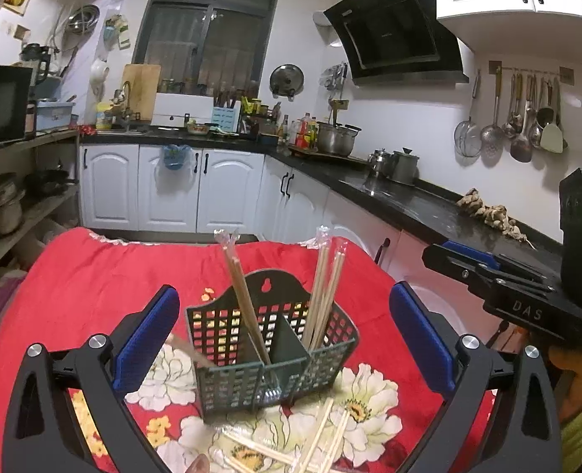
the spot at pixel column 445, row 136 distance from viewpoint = 0.999 m.
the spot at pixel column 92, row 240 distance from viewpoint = 0.470 m.
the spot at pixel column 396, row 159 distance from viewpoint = 1.130 m.
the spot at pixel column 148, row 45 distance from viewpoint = 1.513 m.
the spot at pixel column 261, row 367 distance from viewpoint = 0.219 m.
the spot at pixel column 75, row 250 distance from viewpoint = 0.411 m.
